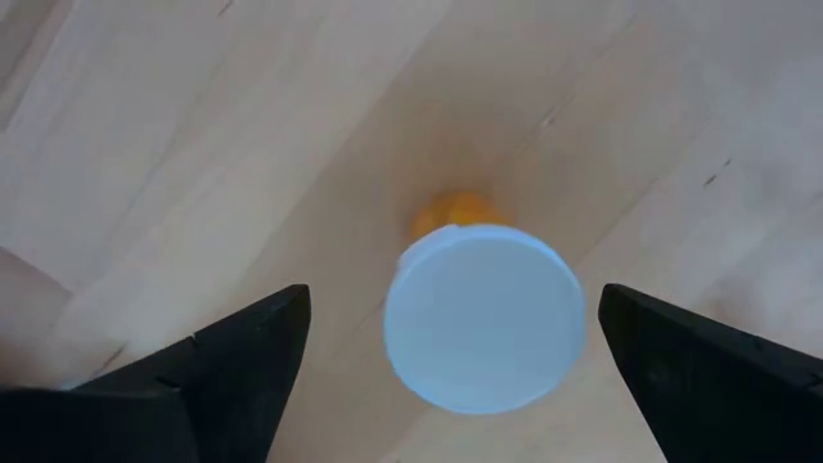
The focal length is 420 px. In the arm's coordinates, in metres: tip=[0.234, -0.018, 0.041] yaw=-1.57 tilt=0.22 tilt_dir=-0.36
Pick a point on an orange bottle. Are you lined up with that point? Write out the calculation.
Orange bottle: pixel (482, 309)
Where the gripper would land: (453, 308)
Error right in the picture ≈ 0.003 m
Error up in the picture ≈ 0.005 m
Picture right, in the arm's axes = (cos(yaw), sin(yaw)) = (cos(-1.57), sin(-1.57)) = (0.001, -1.000)
Picture up, in the arm's axes = (-sin(yaw), cos(yaw)) = (1.000, 0.001)
Move = error right × picture right + error up × picture up = 0.003 × (0.001, -1.000) + 0.005 × (1.000, 0.001) = (0.005, -0.003) m
New position = tip + move = (0.234, -0.018) + (0.005, -0.003) = (0.239, -0.021) m
Distance to move = √(0.005² + (-0.003)²) = 0.006 m
Lined up (within 0.02 m)? 0.006 < 0.02, so yes
